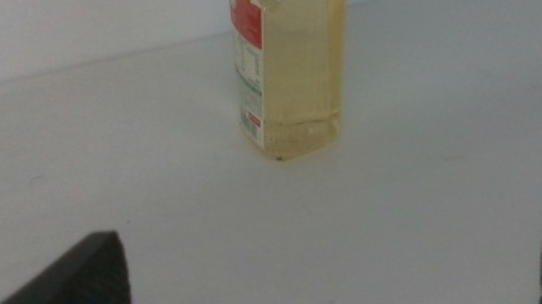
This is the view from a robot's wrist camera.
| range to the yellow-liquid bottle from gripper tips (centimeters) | 28.0 |
